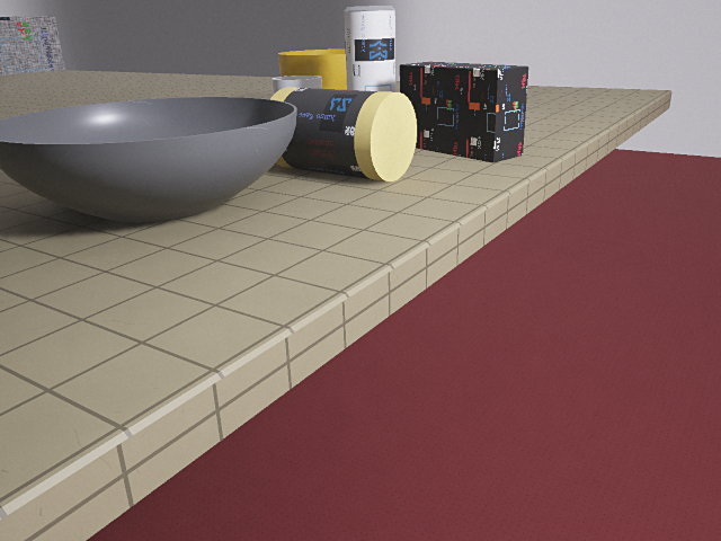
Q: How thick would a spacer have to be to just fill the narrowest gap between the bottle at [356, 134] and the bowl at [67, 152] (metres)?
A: 0.01 m
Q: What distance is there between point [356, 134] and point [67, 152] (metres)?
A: 0.21 m
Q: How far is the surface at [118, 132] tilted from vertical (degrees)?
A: 32 deg
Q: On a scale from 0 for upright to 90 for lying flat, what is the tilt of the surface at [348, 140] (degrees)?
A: 4 deg
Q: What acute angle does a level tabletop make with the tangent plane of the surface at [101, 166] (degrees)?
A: 70 deg
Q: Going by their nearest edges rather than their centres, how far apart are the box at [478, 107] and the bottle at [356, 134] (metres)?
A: 0.07 m
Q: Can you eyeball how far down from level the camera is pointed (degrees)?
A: 22 deg
